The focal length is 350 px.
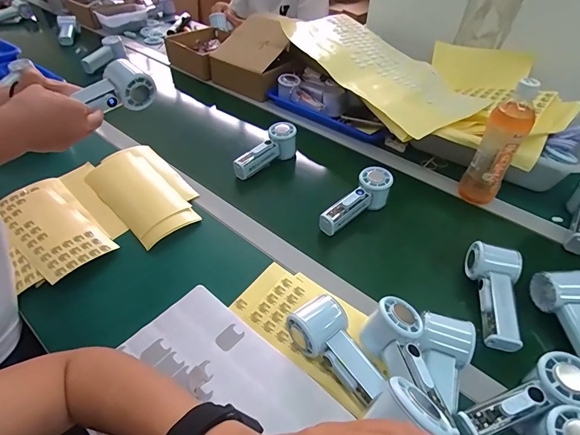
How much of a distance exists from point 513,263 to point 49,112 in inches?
24.92

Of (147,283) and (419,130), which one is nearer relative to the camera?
(147,283)

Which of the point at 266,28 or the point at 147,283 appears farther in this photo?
the point at 266,28

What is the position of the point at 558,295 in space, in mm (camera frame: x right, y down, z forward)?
(357, 104, 472)

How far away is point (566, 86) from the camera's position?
0.744 metres

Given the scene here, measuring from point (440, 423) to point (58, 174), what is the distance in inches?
28.69

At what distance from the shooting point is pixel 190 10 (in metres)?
1.843

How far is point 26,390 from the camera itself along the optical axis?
282 mm

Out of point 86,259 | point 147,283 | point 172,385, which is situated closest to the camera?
point 172,385

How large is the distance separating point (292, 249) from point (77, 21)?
1208 mm

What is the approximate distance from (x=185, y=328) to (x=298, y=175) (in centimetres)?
44.2

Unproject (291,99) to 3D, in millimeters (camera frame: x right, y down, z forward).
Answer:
(3, -286, 862)

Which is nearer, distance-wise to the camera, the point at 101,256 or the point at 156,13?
the point at 101,256

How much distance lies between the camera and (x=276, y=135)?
0.712 m

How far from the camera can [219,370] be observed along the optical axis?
0.416 m

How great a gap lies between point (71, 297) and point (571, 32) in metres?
1.031

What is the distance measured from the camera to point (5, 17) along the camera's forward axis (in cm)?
128.4

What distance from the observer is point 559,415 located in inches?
13.82

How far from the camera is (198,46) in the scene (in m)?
1.093

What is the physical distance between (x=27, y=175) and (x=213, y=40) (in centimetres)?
68.6

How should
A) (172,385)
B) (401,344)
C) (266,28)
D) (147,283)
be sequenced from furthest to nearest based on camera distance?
(266,28), (147,283), (401,344), (172,385)

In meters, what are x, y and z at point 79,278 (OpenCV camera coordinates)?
(-0.314, 0.091, 0.528)

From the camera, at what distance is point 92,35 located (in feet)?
4.152
